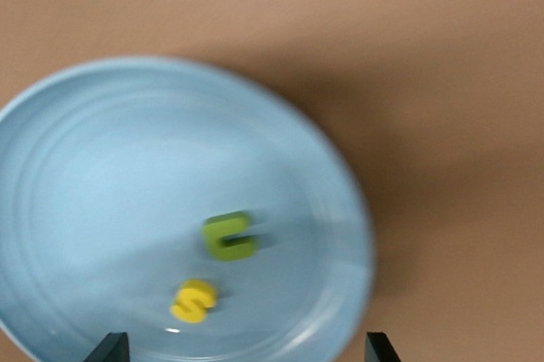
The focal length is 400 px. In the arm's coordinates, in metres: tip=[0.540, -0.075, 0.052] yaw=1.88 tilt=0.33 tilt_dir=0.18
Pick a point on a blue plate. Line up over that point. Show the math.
Blue plate: at (96, 196)
Spot straight below the gripper: (258, 267)
Error right in the picture ≈ -0.081 m
Error up in the picture ≈ 0.040 m
Picture right, in the arm's axes = (cos(yaw), sin(yaw)) = (cos(1.88), sin(1.88)) = (-0.304, 0.953)
Picture up, in the arm's axes = (-sin(yaw), cos(yaw)) = (-0.953, -0.304)
Move = error right · picture right + error up · picture up = -0.081 · (-0.304, 0.953) + 0.040 · (-0.953, -0.304) = (-0.013, -0.089) m
Goal = tip + move = (0.540, -0.075) + (-0.013, -0.089) = (0.527, -0.164) m
Distance to move = √((-0.013)² + (-0.089)²) = 0.090 m
Lined up already (within 0.02 m)? 0.090 ≥ 0.02, so no
